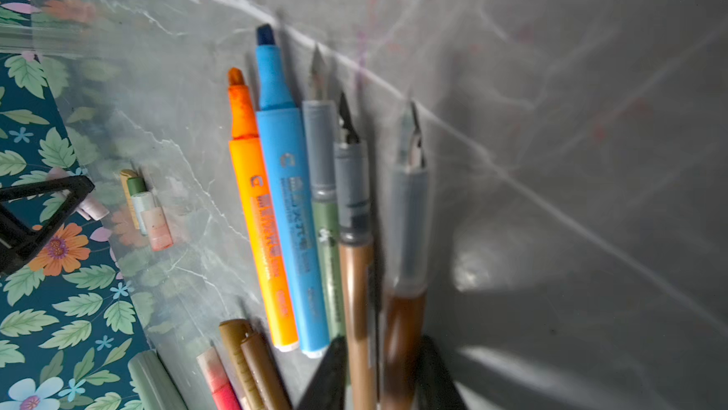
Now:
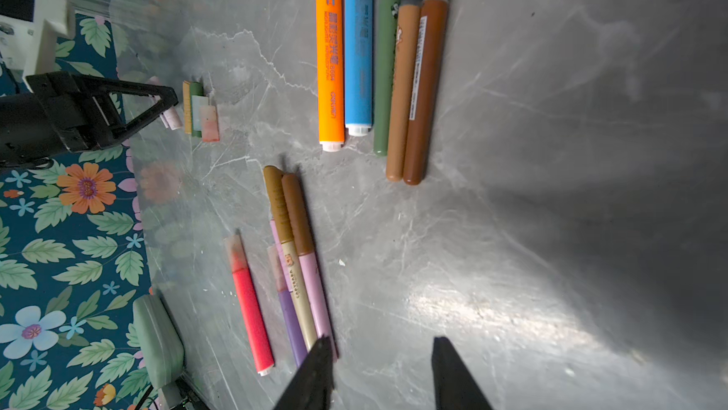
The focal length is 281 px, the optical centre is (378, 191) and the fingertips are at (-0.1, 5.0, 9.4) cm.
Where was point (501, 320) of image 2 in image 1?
out of view
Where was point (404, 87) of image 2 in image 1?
[359, 337]
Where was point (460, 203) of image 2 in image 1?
out of view
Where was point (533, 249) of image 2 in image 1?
out of view
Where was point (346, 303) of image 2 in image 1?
out of view
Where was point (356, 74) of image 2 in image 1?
[302, 294]
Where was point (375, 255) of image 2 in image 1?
out of view
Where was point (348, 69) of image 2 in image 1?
[291, 282]
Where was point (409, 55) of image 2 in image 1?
[358, 304]
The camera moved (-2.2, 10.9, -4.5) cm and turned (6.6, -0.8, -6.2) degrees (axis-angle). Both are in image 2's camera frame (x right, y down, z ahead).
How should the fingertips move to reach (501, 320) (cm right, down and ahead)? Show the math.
In image 1: out of view, so can't triangulate
Depth ≈ 13.0 cm
Right of the camera ≈ 5.7 cm
Down from the camera ≈ 5.6 cm
Offset = (right, down, depth) − fingertips = (5.7, 5.6, 13.0) − (-0.1, 5.0, 9.4) = (5.8, 0.6, 3.6) cm
If I closed now, would that point be between the fingertips? no
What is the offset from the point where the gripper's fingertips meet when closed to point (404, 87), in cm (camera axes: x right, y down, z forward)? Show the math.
In image 1: (359, 337)
Lens distortion: small
With the camera's turn undone = (359, 337) rotated by (-6.6, 0.8, 6.2) degrees = (343, 378)
Disparity in y = 378 − 87 = 291 px
Pixels from centre = 378 − 191 = 187 px
Depth = (focal length × move down − pixels from centre × move ahead) ÷ disparity = (281 × 10.9 − 187 × (-4.5)) ÷ 291 = (3062.9 − (-841.5)) ÷ 291 = 3904.4 ÷ 291 = 13.4 cm
Right of the camera ≈ 1.2 cm
Down from the camera ≈ -4.6 cm
Offset = (right, down, depth) − fingertips = (1.2, -4.6, 13.4) − (-0.1, 5.0, 9.4) = (1.3, -9.6, 4.0) cm
If I closed now, would that point be between the fingertips? no
